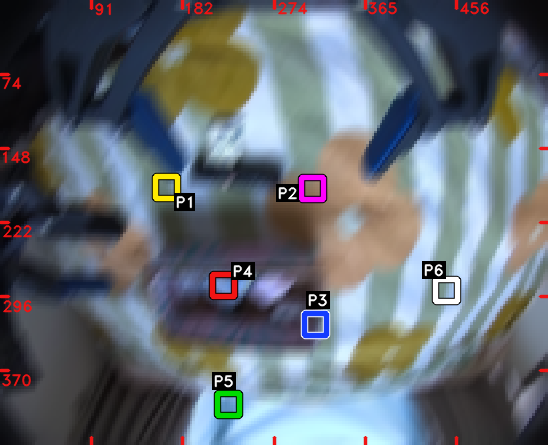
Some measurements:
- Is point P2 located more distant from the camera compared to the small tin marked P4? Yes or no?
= No.
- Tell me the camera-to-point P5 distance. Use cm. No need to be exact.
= 78
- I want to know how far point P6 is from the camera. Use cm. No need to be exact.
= 35
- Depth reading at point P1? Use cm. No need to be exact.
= 35
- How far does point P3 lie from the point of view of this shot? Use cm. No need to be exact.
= 35
